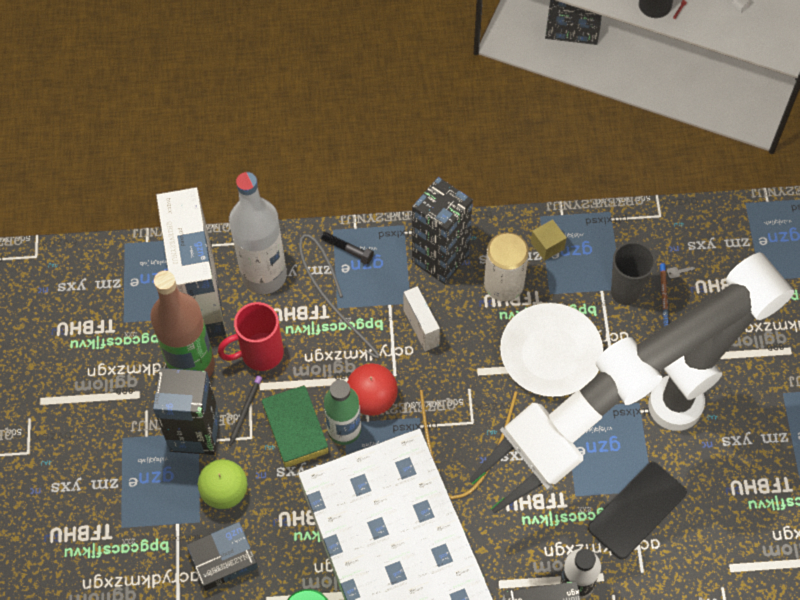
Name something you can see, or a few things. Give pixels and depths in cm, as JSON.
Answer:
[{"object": "bottle", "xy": [257, 239], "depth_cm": 236.6}, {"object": "bolt", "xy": [349, 247], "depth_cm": 254.8}]

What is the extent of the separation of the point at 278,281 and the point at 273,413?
236mm

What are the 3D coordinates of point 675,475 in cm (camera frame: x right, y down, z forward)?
(43.0, 27.4, 238.7)

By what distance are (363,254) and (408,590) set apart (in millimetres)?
583

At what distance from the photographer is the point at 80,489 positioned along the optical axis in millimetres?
2383

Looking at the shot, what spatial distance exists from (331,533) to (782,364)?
2.565ft

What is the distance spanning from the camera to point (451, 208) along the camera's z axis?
238.5 centimetres

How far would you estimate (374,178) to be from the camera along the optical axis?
11.752 feet

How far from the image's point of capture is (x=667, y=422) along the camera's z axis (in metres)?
2.396

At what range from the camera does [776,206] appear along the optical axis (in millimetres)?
2600

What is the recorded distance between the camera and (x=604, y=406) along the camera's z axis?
215.2 centimetres

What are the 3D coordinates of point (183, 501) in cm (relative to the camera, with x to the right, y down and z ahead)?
(-33.6, 31.3, 237.3)

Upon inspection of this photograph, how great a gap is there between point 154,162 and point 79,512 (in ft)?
4.604

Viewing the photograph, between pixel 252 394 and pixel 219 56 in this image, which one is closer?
pixel 252 394

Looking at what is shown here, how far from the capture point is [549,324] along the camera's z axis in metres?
2.497

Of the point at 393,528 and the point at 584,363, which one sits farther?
the point at 584,363

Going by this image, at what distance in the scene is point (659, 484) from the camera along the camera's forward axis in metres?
2.371

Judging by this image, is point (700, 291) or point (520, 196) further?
point (520, 196)
